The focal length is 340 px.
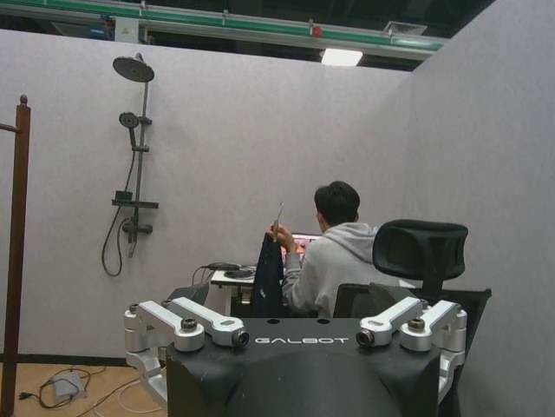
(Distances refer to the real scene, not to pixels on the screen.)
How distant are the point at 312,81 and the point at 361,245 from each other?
1.536m

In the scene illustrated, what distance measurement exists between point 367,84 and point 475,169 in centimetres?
107.8

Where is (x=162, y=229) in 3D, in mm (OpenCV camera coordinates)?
(-768, 127, 2348)

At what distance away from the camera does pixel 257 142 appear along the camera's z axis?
7.820ft

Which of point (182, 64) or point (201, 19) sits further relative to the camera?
point (201, 19)

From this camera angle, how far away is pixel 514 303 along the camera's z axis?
1381 mm

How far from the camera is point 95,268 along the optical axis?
2.318 metres

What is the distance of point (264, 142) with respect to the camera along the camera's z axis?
2.387 m

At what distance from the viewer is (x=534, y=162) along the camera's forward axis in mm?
1341

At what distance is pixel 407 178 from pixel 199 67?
1650 millimetres

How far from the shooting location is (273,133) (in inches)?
94.11

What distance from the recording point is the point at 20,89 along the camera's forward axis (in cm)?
224.9

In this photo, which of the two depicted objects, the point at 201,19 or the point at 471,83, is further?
the point at 201,19

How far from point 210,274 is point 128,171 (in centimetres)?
90.3

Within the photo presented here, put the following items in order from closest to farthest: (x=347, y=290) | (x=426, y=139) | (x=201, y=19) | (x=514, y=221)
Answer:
(x=347, y=290), (x=514, y=221), (x=426, y=139), (x=201, y=19)

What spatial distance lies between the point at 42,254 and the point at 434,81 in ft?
9.288

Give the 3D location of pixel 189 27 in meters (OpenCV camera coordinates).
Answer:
(-0.931, -2.032, 3.728)

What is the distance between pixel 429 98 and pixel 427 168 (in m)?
0.454

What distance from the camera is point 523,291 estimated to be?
134.7 cm

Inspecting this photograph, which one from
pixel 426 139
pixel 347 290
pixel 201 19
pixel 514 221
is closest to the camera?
pixel 347 290

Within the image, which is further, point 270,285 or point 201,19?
point 201,19

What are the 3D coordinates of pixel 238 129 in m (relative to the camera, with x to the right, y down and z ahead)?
(-0.243, -0.568, 2.374)

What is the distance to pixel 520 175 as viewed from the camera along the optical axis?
1399 millimetres
